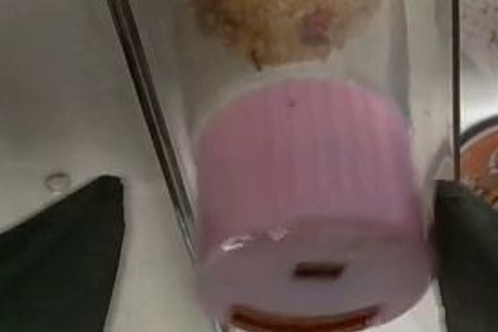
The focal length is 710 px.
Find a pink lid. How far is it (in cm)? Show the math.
Pixel: (312, 247)
Opposite edges: (197, 212), (420, 204)
Apparent span = √((420 - 197)² + (212 - 204)²) = 223 px
Real span ≈ 3.9 cm
Distance = focal length · real span / apparent span = 710 · 3.9 / 223 = 12.4 cm
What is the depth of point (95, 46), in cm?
20.4
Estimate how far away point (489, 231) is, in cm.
11.0
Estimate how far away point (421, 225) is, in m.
0.127
